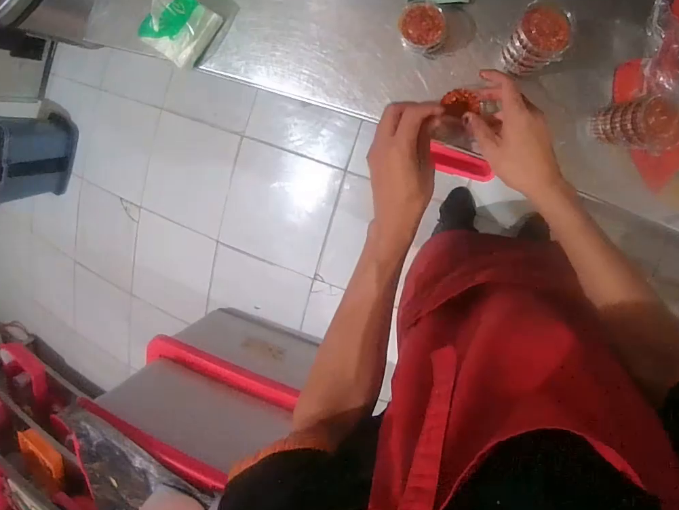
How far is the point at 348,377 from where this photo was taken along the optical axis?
41.6 cm

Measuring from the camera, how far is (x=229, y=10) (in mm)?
524

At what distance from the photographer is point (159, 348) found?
4.080ft

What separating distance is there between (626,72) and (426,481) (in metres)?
0.534

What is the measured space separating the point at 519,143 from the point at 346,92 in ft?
0.787

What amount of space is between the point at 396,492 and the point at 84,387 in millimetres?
1928

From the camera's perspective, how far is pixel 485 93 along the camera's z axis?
46.3 centimetres

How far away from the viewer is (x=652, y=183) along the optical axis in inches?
17.67

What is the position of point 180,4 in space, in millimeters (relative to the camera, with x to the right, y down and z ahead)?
(-235, -318, 462)

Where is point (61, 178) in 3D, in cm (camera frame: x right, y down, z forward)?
(-138.1, -30.7, 168.1)

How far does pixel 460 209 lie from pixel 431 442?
3.700ft

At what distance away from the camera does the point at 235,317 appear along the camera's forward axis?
1.712 m

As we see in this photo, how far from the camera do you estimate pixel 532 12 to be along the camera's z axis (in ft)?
1.066

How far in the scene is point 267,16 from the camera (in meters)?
0.516

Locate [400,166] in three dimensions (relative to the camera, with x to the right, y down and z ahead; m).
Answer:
(0.061, -0.090, 0.414)

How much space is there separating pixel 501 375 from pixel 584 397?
0.069 metres

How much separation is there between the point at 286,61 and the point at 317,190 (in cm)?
101.3

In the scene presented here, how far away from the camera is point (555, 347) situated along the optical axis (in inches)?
12.45
